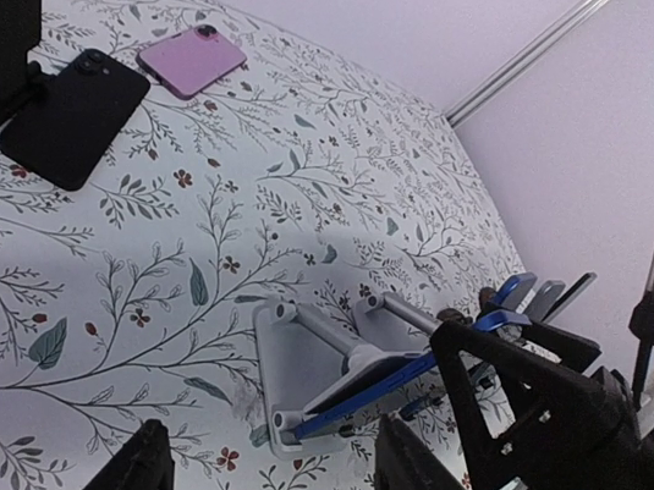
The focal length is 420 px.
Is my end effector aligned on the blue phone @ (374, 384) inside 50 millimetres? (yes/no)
No.
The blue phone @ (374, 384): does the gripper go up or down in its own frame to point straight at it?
You'd move down.
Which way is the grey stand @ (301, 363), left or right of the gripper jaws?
I'd say right.
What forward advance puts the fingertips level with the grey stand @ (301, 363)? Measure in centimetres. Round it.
Still 16 centimetres.
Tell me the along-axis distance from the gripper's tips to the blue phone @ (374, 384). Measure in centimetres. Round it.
About 9 centimetres.
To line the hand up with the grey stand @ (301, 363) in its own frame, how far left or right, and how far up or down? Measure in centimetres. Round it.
It's 2 centimetres right and 13 centimetres down.
